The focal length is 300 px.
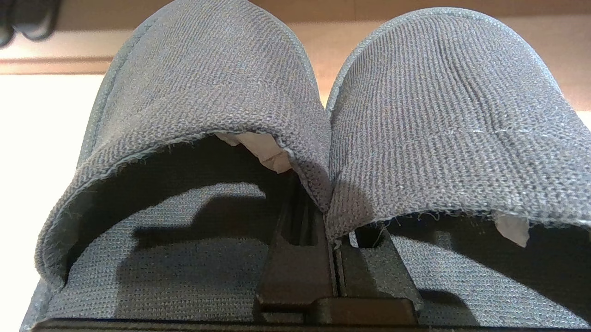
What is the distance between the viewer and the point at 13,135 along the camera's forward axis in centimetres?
73.4

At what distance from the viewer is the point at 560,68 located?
713 mm

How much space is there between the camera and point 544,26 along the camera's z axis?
738mm

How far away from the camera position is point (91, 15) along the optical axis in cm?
71.2

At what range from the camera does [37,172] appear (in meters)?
0.71

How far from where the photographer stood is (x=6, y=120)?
743mm

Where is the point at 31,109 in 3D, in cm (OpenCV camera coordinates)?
(-67.6, -15.3, 74.7)

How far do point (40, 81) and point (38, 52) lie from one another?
0.313ft

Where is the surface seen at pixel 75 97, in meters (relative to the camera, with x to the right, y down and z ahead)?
(-0.566, -0.184, 0.751)

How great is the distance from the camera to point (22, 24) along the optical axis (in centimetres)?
68.6

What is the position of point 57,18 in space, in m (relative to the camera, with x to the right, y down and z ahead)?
(-0.584, -0.369, 0.715)

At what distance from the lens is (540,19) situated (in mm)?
742

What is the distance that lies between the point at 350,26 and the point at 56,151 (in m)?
0.80

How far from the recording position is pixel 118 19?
0.71 m
